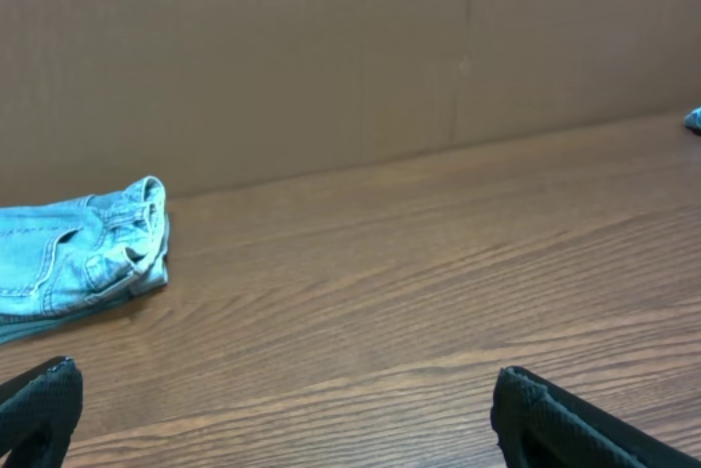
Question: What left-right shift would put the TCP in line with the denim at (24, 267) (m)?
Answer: For the denim at (24, 267): 0.260 m to the left.

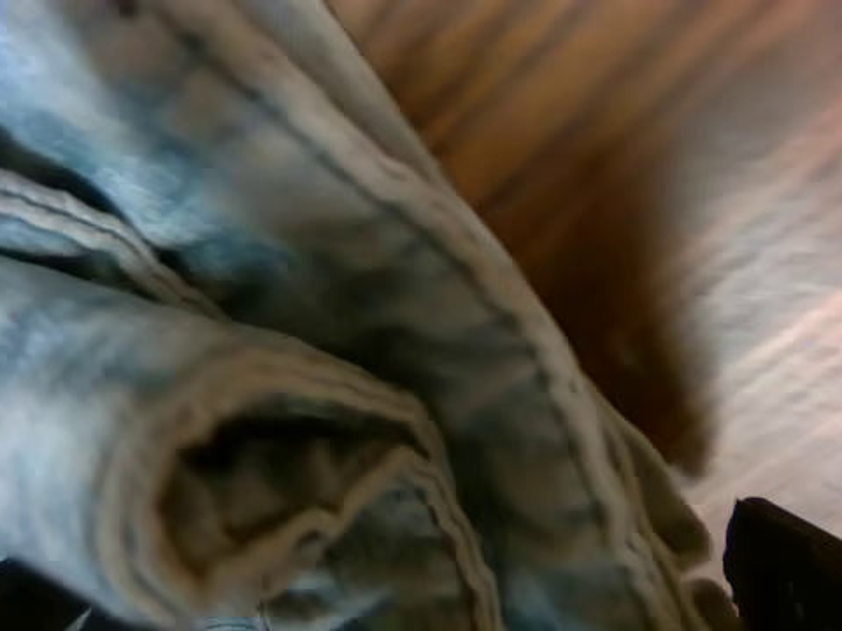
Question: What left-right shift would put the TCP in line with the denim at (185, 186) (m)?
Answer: For the denim at (185, 186): 0.033 m to the left.

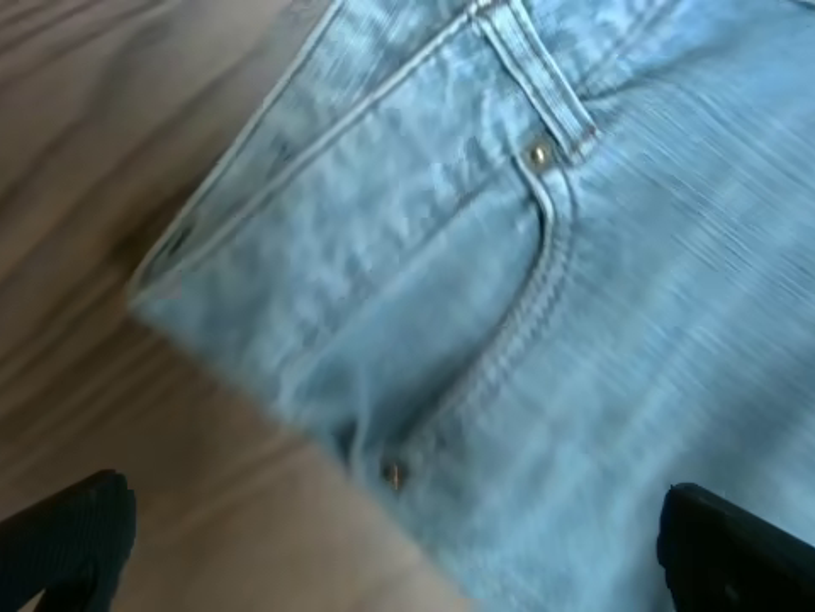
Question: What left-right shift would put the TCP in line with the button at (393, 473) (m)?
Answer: For the button at (393, 473): 0.002 m to the left.

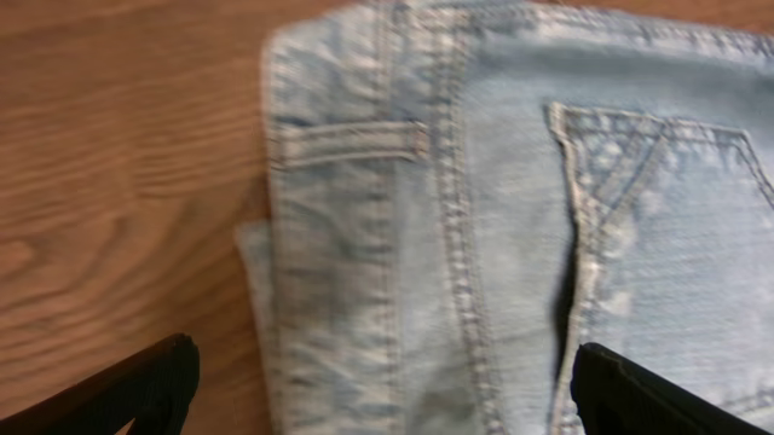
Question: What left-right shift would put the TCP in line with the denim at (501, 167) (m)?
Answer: For the denim at (501, 167): 0.052 m to the right.

